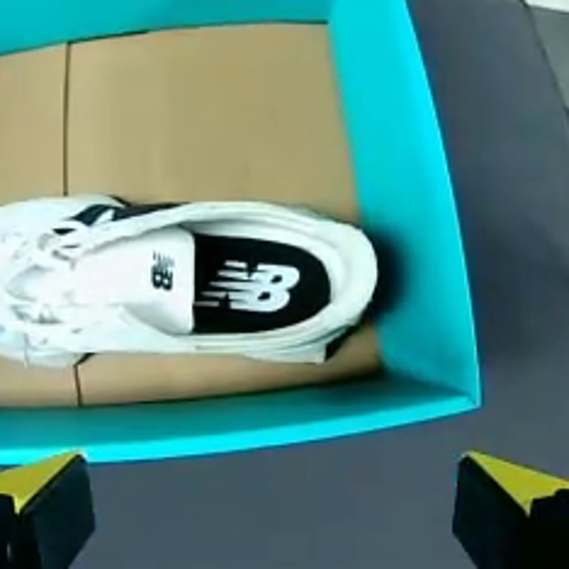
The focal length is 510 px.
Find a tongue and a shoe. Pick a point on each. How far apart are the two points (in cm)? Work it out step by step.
Tongue: at (144, 273), depth: about 25.6 cm
Shoe: at (40, 283), depth: about 25.6 cm
Offset across the image: about 6.1 cm
Depth offset = 25.6 - 25.6 = 0.0 cm
Total distance = sqrt(offset across the image^2 + depth offset^2) = sqrt(6.1^2 + 0.0^2) = 6.1 cm
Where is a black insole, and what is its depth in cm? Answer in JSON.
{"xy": [256, 285], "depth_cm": 30.2}
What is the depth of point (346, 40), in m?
0.341
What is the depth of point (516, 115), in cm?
39.1
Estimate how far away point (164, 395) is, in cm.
33.3
